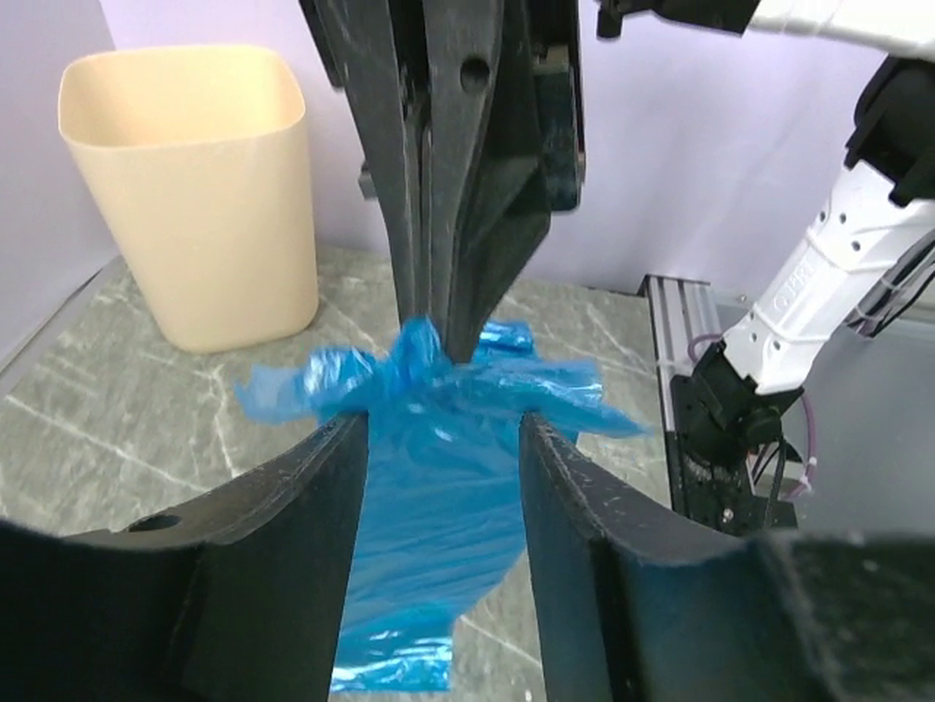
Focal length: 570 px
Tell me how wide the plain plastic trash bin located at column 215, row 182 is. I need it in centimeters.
18.5 cm
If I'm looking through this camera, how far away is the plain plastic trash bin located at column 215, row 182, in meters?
0.500 m
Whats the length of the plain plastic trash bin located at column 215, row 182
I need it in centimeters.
32.2 cm
